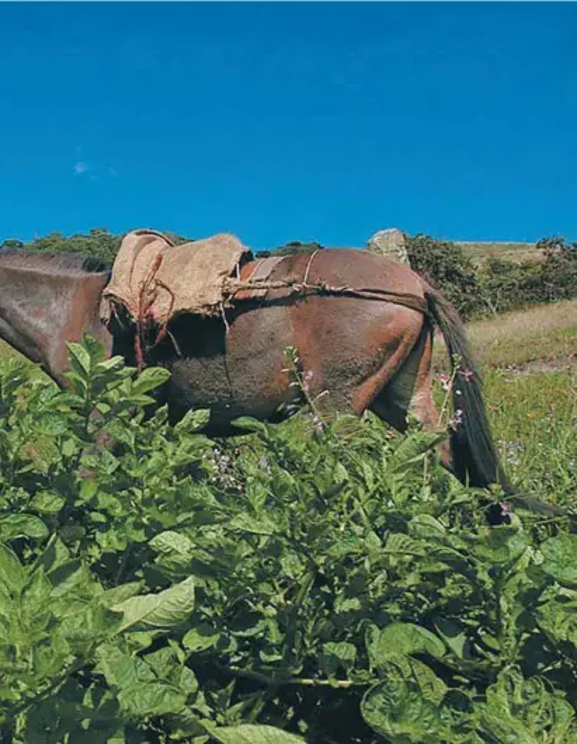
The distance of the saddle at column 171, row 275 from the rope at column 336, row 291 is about 0.63 m.
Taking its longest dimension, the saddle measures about 0.56 m.
